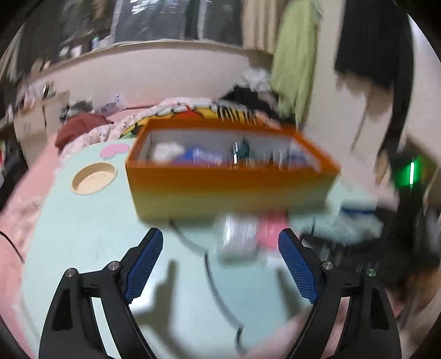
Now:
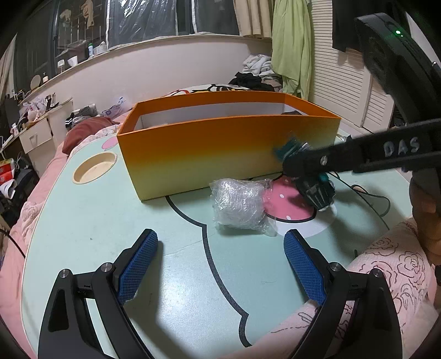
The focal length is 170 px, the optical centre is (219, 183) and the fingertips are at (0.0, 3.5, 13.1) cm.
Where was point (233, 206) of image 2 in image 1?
[235, 242]
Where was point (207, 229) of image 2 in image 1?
[208, 256]
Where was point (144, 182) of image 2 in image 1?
[147, 205]
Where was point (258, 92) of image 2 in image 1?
[261, 122]
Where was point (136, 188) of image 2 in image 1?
[137, 206]
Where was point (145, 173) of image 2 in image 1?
[149, 199]
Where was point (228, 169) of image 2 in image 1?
[229, 204]
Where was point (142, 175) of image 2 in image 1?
[146, 200]
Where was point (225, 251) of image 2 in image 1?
[225, 277]
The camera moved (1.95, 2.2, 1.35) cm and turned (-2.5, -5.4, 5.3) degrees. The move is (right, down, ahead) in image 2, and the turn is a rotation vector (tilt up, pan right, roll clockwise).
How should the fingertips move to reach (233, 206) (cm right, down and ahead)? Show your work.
Same point in image 1: (235, 242)
Lens distortion: small
Corrected for the turn = (235, 242) rotated by (2.5, 5.4, -5.3) degrees = (256, 232)
Parallax in y = 232 - 206 = 26 px
Pixels from centre = 232 - 183 = 49 px
Depth = (focal length * move down - pixels from centre * move ahead) / parallax = (170 * 2.2 - 49 * 1.35) / 26 = (374 - 66.15) / 26 = 307.85 / 26 = 11.8 cm
Right of the camera = (x - centre x) * depth / focal length = (233 - 219) * 11.8 / 170 = 1.0 cm
Down from the camera = (y - centre y) * depth / focal length = (206 - 183) * 11.8 / 170 = 1.6 cm
Offset = (right, down, depth) - fingertips = (1.0, 1.6, 11.8) - (0.0, 3.5, 13.1) = (1.0, -1.9, -1.3) cm
Would closing now pinch that exact spot? no
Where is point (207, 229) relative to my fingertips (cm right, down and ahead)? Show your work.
Same point in image 1: (208, 256)
Lens distortion: small
Corrected for the turn = (208, 256) rotated by (2.5, 5.4, -5.3) degrees = (230, 247)
Parallax in x = 230 - 207 = 23 px
Pixels from centre = 230 - 219 = 11 px
Depth = (focal length * move right - pixels from centre * move ahead) / parallax = (170 * 1.95 - 11 * 1.35) / 23 = (331.5 - 14.85) / 23 = 316.65 / 23 = 13.8 cm
Right of the camera = (x - centre x) * depth / focal length = (207 - 219) * 13.8 / 170 = -1.0 cm
Down from the camera = (y - centre y) * depth / focal length = (229 - 183) * 13.8 / 170 = 3.7 cm
Offset = (right, down, depth) - fingertips = (-1.0, 3.7, 13.8) - (0.0, 3.5, 13.1) = (-1.0, 0.2, 0.7) cm
Would closing now pinch that exact spot? maybe
